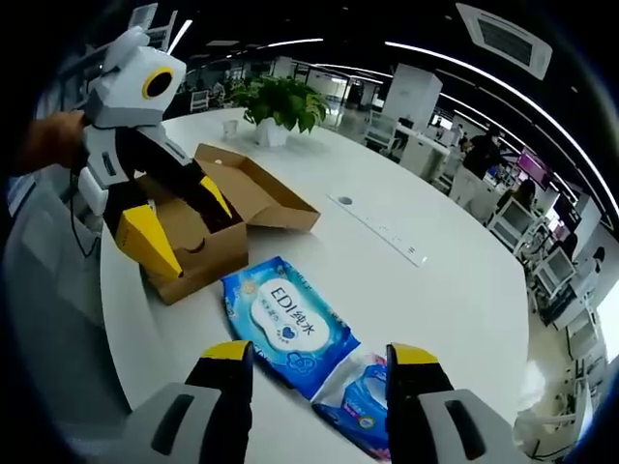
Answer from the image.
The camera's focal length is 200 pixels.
From where this photo was taken, how far away is the round white table near 427,270?
A) 0.202 meters
B) 1.686 meters
C) 0.832 meters
D) 0.410 meters
D)

For this image, determine the depth of the large wet-wipe pack near 290,324.
A) 0.392 meters
B) 0.233 meters
C) 0.138 meters
B)

Tell me which of the smaller blue pack near 372,401 and the potted green plant near 276,106 sits nearer to the lens.
A) the potted green plant
B) the smaller blue pack
B)

What's the distance to the point at 344,221 from the camera position?
A) 0.951 meters
B) 0.464 meters
C) 1.948 meters
D) 3.993 meters
B)

the point at 235,140 or the point at 431,129 nearer to camera
A) the point at 431,129
B) the point at 235,140
B)

How far is the point at 334,90 from me, looking through this camera?
A) 8.599 meters
B) 4.680 meters
B)

